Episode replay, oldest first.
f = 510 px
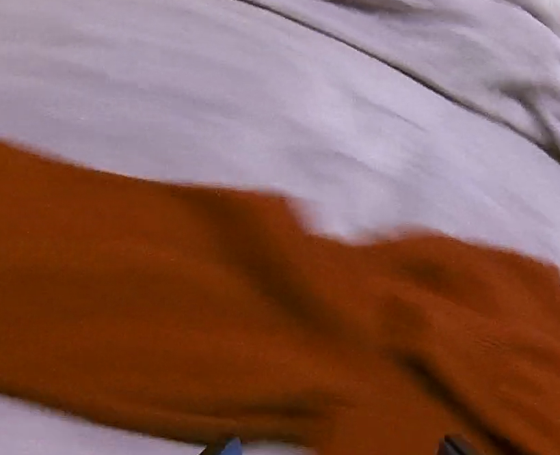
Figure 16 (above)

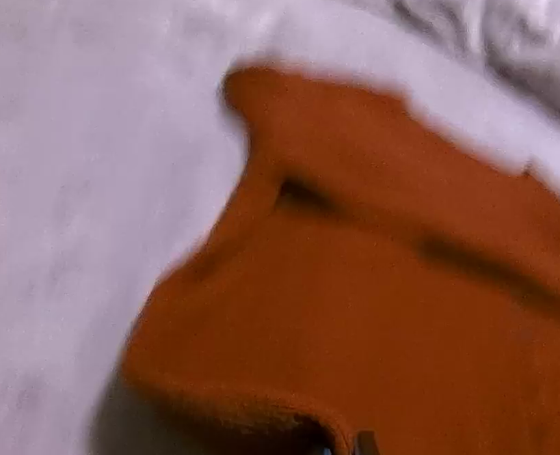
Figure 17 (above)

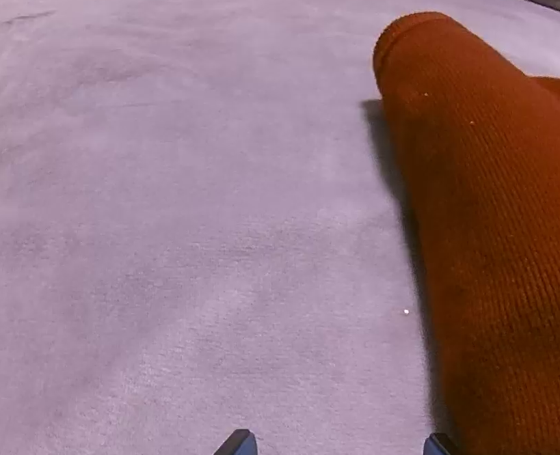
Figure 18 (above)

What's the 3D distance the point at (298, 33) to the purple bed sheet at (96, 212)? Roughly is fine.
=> about 216 millimetres
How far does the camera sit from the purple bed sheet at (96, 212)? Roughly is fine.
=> about 224 millimetres
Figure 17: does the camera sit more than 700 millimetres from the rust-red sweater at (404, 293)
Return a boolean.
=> false
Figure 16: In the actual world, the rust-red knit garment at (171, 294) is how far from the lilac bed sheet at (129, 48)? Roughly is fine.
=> about 256 millimetres
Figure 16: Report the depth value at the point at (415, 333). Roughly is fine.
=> about 234 millimetres
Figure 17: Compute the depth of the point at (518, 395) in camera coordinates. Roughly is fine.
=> about 277 millimetres
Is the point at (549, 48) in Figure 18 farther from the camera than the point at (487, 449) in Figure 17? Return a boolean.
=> true
